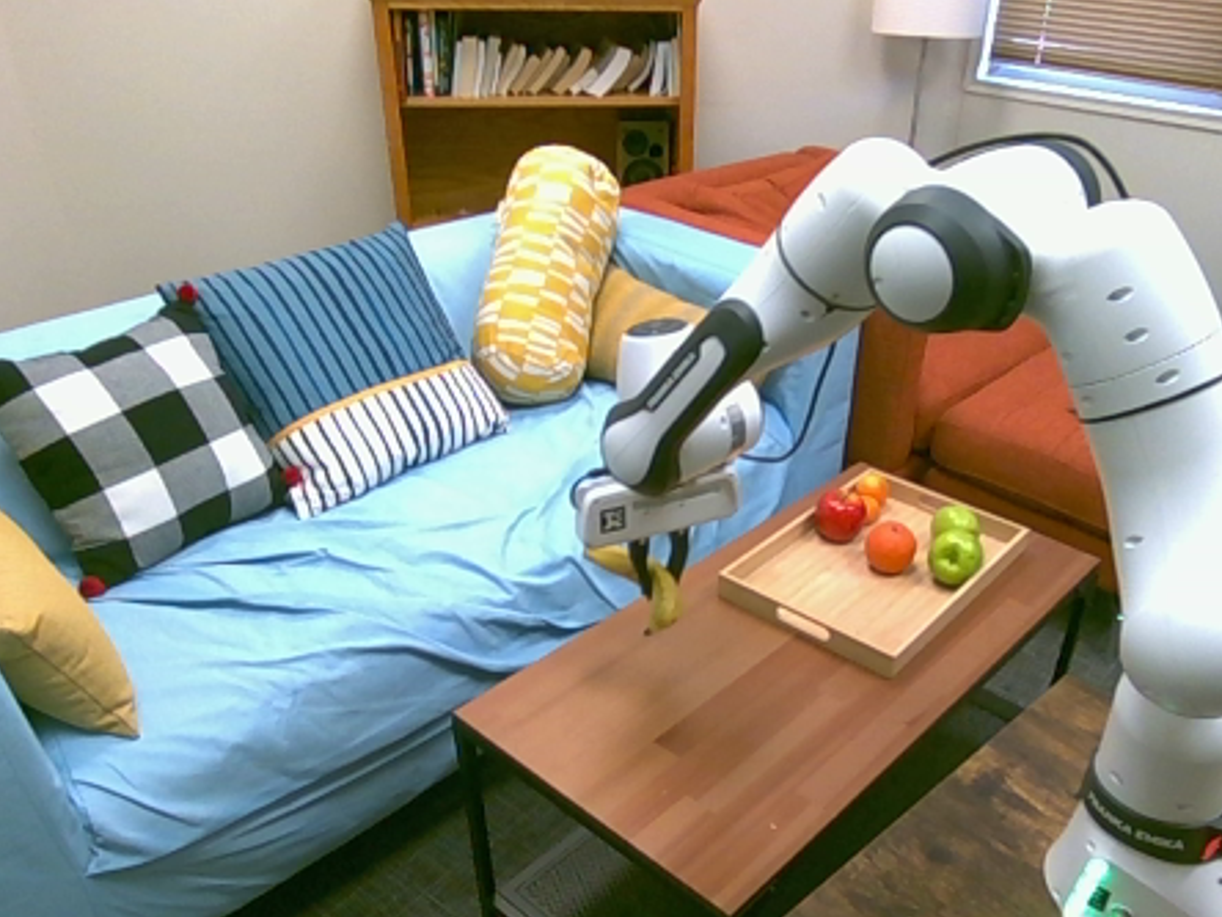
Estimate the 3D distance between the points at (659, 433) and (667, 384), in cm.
5.1
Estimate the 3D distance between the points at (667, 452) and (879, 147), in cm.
33.6
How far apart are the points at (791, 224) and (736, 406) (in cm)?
22.8
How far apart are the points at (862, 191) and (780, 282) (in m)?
0.108
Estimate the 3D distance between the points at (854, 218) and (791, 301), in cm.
9.2
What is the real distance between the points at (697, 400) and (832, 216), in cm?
20.7
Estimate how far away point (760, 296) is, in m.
0.945
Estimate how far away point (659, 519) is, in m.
1.280
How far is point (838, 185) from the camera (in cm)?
87.4
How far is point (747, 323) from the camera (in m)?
0.946
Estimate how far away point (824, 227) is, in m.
0.889
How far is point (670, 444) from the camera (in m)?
1.046
